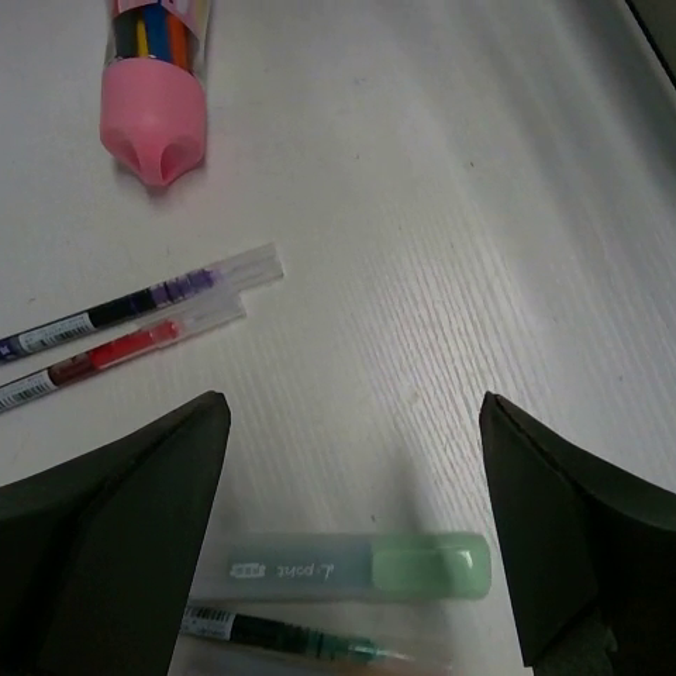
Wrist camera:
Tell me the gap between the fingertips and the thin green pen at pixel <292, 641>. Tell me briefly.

Around 11.2 centimeters, I'd say.

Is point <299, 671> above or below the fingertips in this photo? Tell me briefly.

In the photo, point <299, 671> is below the fingertips.

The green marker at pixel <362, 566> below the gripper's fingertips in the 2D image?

Yes.

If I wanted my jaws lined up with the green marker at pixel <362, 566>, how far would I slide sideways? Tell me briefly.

Roughly 0.1 centimeters to the right.

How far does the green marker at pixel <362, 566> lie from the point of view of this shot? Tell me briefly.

Close to 21.4 centimeters.

